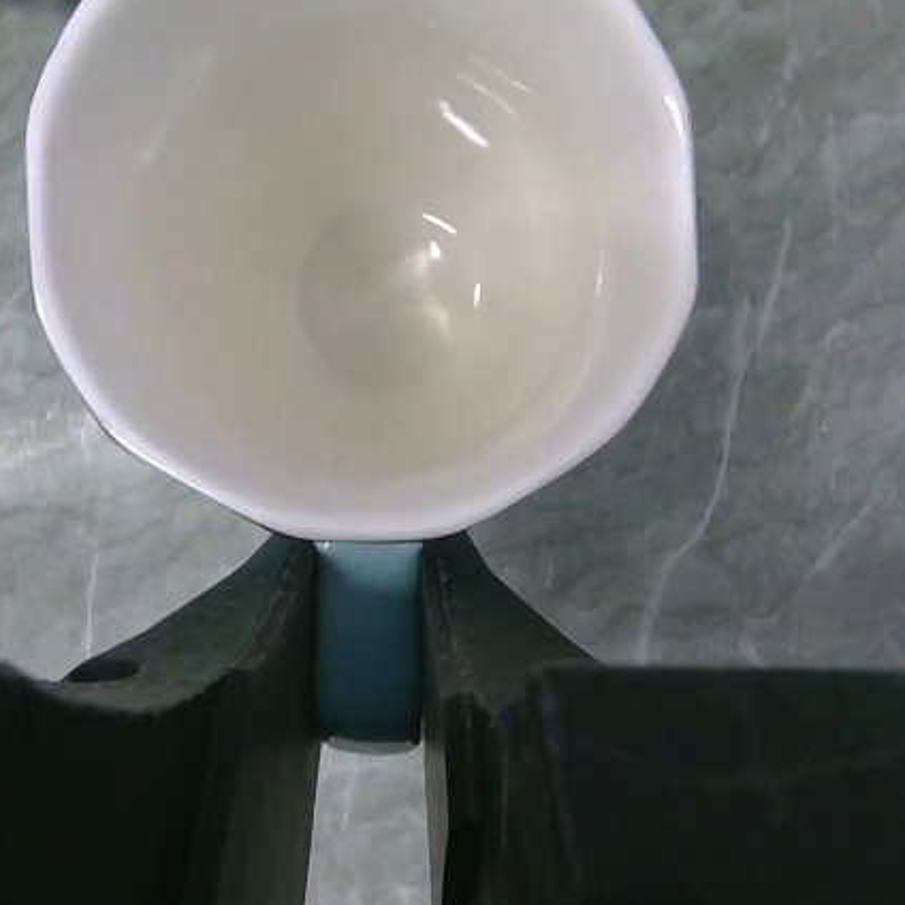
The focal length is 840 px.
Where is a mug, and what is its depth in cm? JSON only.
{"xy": [361, 218], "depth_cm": 13.2}
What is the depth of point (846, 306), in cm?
20.6
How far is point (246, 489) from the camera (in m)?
0.102
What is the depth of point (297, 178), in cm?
12.6
